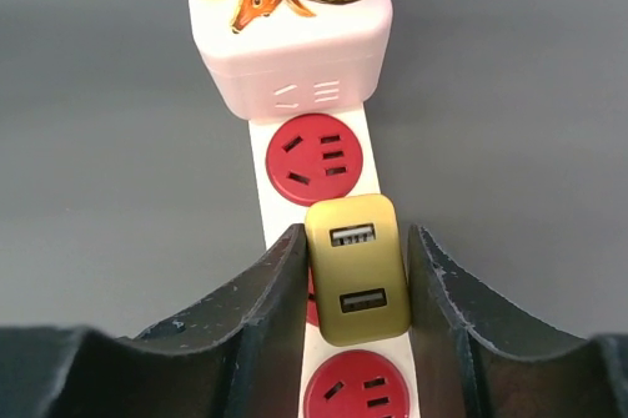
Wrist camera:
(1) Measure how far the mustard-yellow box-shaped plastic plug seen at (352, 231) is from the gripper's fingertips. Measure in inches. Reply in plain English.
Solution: It's 0.4 inches.
